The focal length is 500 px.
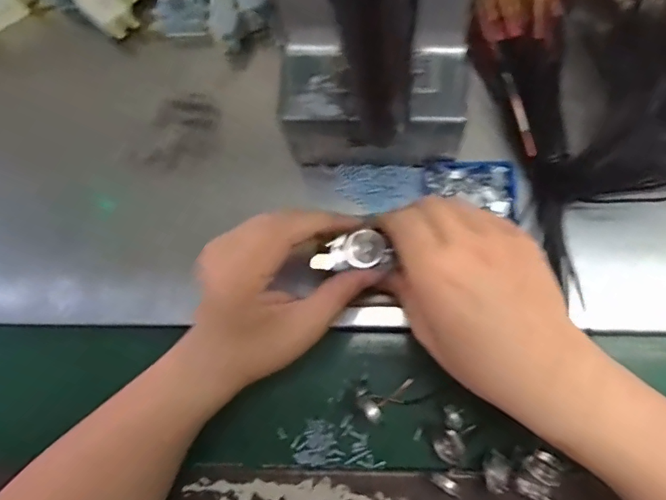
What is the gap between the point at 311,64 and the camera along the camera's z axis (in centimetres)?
34.3

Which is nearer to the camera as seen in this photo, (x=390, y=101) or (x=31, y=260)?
(x=390, y=101)

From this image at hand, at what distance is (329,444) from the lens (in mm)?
379

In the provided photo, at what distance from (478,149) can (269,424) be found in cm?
28.2

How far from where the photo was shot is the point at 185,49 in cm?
46.7

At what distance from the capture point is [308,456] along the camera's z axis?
379 millimetres

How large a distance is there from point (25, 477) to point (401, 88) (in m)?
0.345

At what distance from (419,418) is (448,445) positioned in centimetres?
3.1

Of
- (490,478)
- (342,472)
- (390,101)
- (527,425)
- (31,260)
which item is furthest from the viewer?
(31,260)

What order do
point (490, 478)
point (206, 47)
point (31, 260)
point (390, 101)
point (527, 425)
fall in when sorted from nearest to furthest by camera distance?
point (527, 425)
point (390, 101)
point (490, 478)
point (206, 47)
point (31, 260)

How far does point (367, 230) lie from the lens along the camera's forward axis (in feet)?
1.019

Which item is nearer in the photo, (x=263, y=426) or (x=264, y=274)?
(x=264, y=274)

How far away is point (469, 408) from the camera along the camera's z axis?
36.2 centimetres

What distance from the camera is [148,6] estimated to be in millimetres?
455

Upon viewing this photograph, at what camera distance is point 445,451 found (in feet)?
1.150

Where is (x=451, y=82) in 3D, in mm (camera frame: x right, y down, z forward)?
(80, -112, 332)

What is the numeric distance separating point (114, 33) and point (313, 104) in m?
0.228

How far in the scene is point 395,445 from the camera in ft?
1.224

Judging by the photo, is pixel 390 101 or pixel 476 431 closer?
pixel 390 101

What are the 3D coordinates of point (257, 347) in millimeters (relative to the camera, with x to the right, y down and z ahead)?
(-44, 58, 306)

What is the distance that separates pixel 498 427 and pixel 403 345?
90mm

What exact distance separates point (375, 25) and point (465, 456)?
291 mm

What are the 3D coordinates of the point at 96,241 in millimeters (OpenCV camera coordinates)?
(-593, -22, 1354)
